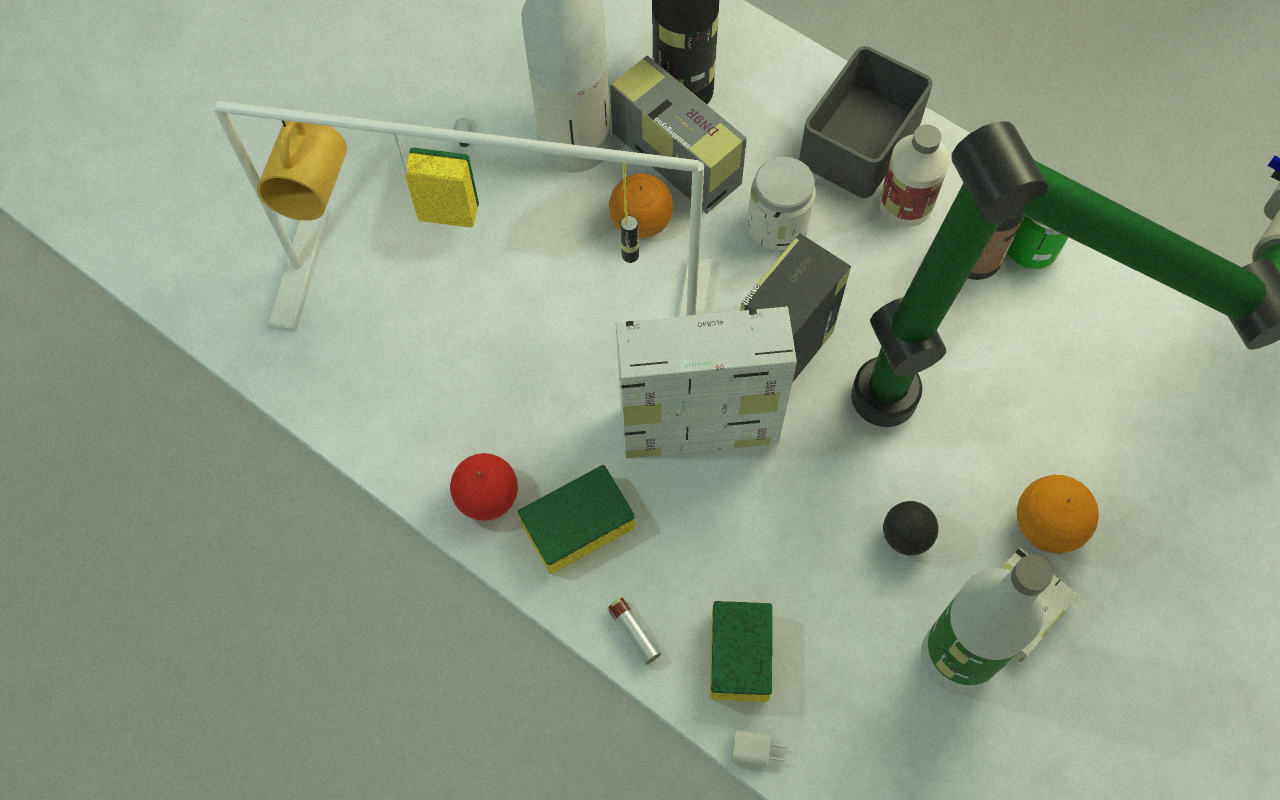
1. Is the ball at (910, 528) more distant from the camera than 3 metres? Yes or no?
no
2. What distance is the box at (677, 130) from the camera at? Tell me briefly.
The box at (677, 130) sits about 1.51 metres away.
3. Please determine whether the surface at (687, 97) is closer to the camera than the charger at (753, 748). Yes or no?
no
